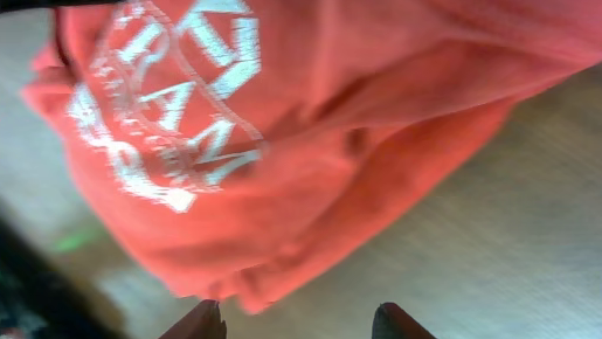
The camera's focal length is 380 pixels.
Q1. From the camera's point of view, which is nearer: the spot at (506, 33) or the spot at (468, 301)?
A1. The spot at (506, 33)

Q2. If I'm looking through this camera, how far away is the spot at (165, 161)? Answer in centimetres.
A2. 16.0 centimetres

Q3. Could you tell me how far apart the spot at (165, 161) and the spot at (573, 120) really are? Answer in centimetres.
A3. 15.7 centimetres

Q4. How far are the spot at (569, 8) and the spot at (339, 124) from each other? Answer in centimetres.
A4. 7.7 centimetres

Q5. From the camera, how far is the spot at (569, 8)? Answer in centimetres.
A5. 11.4 centimetres

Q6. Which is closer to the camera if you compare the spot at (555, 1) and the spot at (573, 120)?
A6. The spot at (555, 1)

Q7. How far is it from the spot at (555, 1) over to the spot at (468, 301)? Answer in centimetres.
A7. 12.2 centimetres

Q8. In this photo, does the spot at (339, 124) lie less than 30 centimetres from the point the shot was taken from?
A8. Yes

